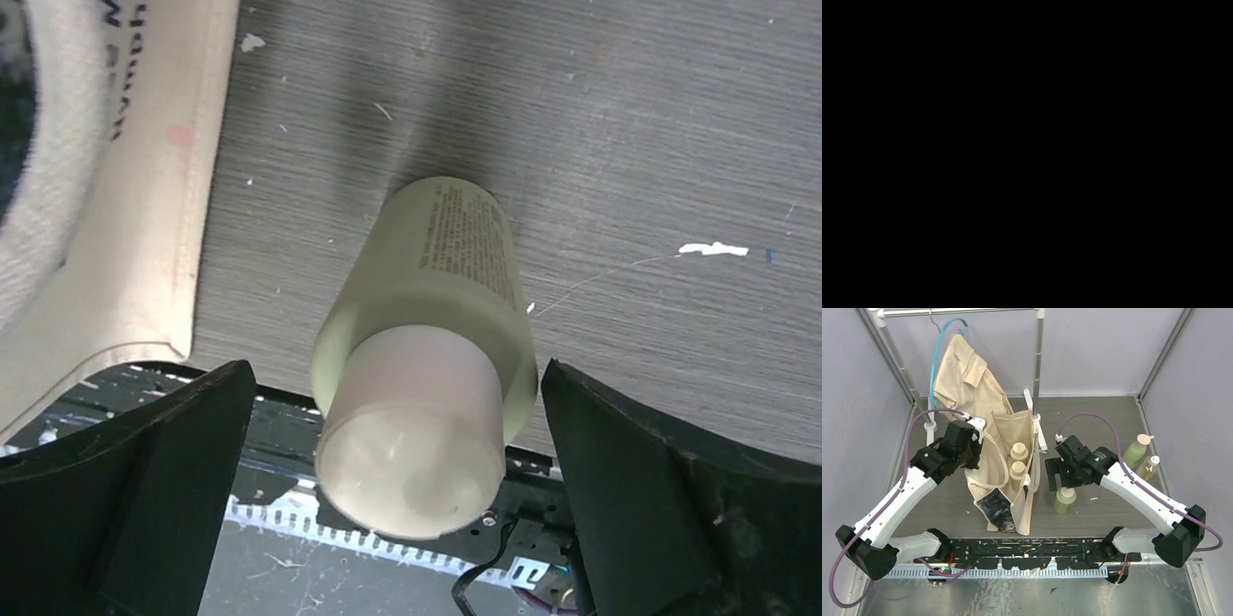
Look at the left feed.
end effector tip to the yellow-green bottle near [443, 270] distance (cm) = 3
